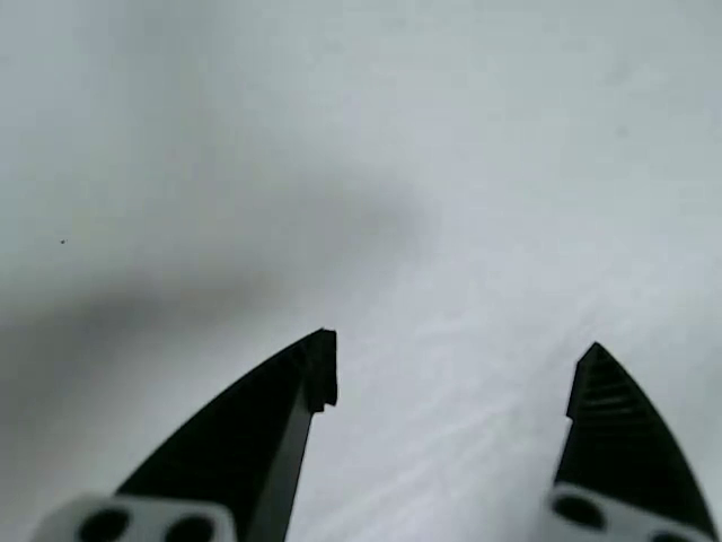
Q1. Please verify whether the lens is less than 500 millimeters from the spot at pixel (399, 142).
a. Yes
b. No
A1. a

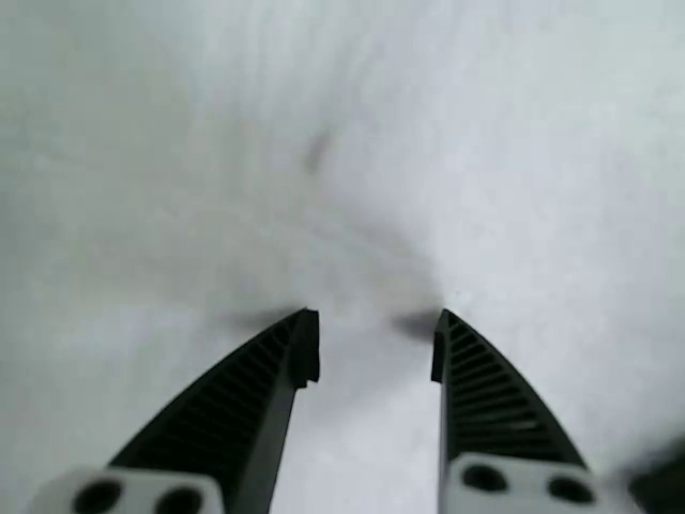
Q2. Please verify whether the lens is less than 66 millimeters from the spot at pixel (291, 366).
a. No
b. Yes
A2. a

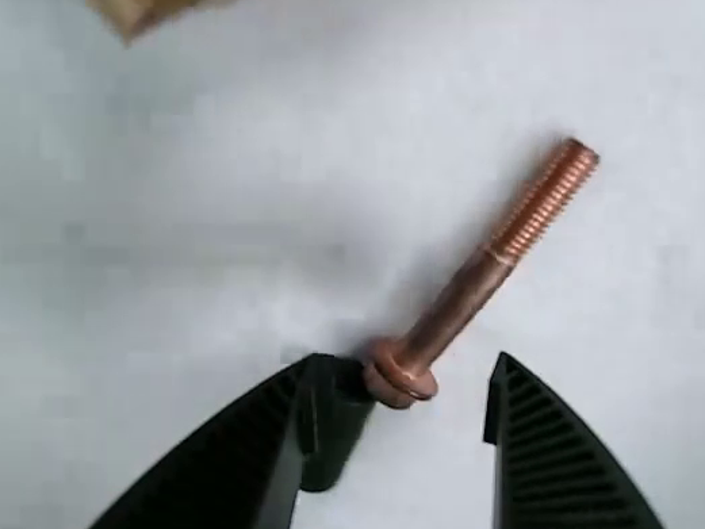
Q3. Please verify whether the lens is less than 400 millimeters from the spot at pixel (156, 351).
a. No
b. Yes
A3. b

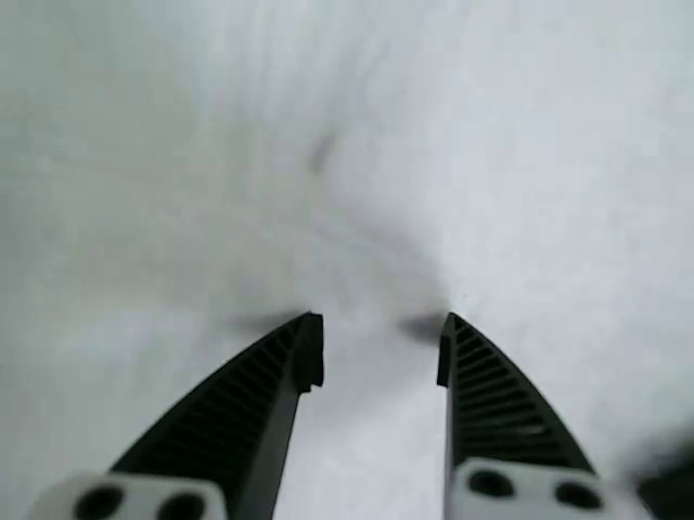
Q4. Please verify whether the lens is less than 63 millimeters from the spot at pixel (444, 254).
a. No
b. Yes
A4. a

